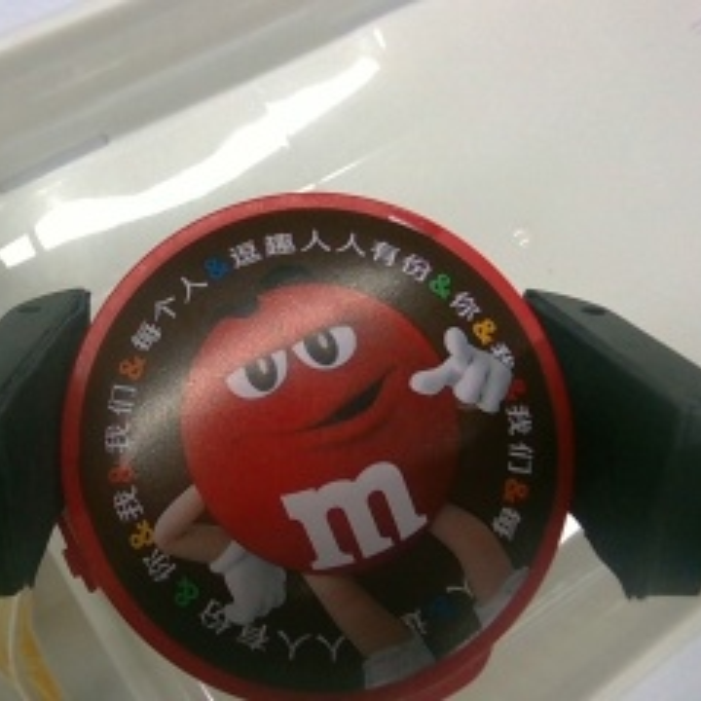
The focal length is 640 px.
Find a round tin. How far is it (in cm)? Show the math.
Location: (313, 451)
Endpoints: (65, 445), (568, 445)
Span in pixels = 568 − 65 = 503 px
Physical span ≈ 6.0 cm
Depth = focal length × physical span ÷ span in pixels = 640 × 6.0 ÷ 503 = 7.6 cm
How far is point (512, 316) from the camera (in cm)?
7.8
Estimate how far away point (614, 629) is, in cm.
16.5
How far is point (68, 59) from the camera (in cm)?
16.6
